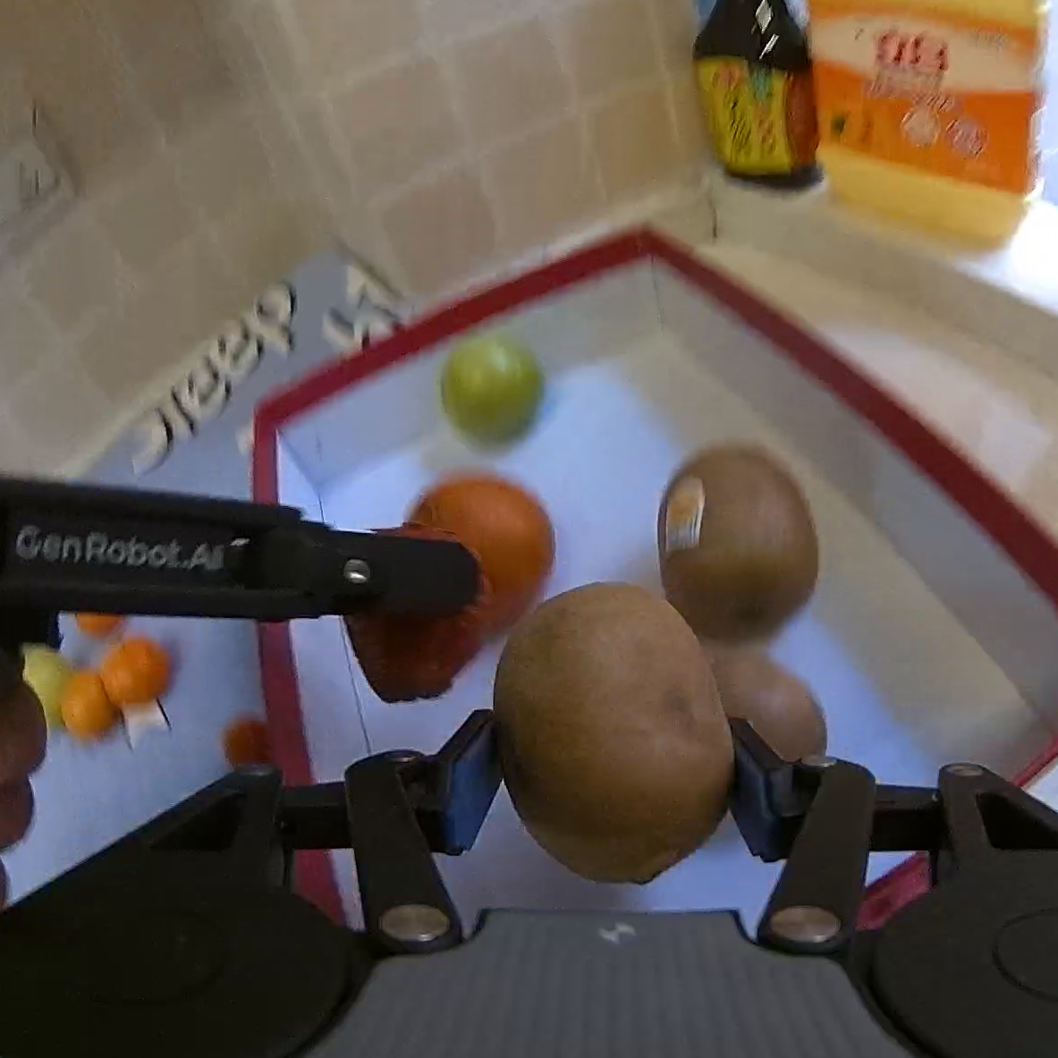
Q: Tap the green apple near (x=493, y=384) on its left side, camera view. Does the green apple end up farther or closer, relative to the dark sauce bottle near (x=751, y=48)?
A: Closer
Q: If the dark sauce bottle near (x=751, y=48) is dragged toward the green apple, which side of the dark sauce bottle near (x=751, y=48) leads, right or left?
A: Left
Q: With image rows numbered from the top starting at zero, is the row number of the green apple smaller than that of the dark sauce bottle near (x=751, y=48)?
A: No
